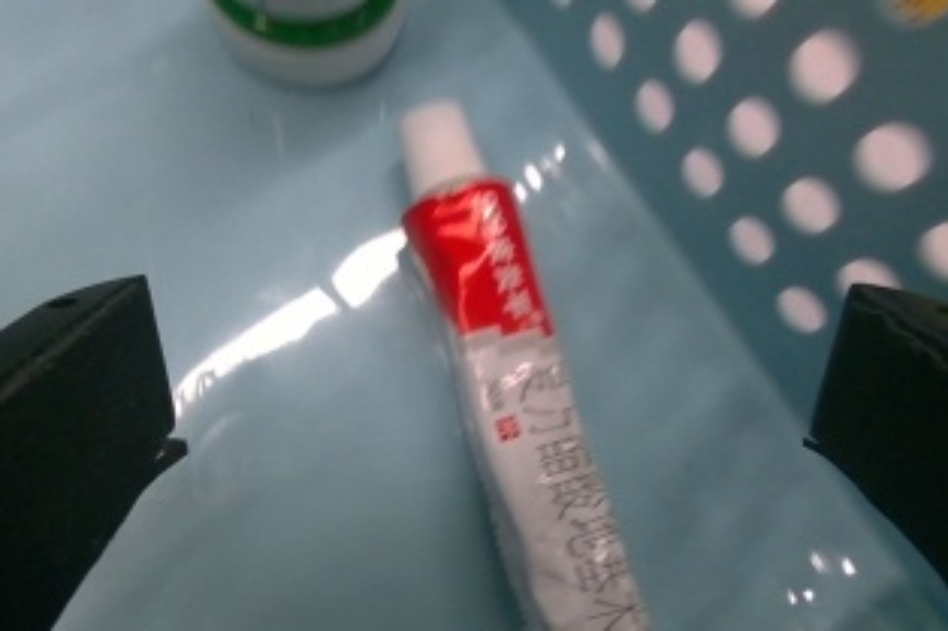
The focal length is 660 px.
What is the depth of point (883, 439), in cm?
7.6
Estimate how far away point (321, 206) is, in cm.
13.2
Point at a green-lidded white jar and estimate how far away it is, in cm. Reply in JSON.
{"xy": [312, 40], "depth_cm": 12.2}
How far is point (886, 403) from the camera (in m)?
0.075
